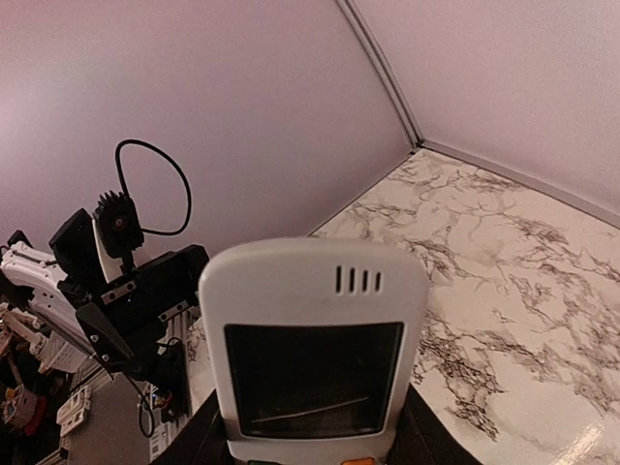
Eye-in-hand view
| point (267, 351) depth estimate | 6.8 centimetres |
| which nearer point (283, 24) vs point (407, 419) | point (407, 419) |
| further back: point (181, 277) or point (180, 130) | point (180, 130) |
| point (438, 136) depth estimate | 72.1 centimetres |
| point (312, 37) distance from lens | 64.7 centimetres |
